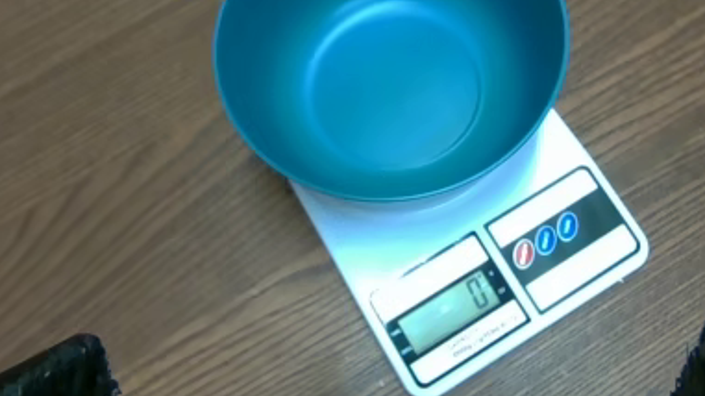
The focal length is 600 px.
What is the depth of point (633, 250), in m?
0.324
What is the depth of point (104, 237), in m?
0.361
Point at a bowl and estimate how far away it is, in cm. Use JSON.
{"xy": [395, 47], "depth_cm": 35.0}
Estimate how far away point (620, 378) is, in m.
0.315
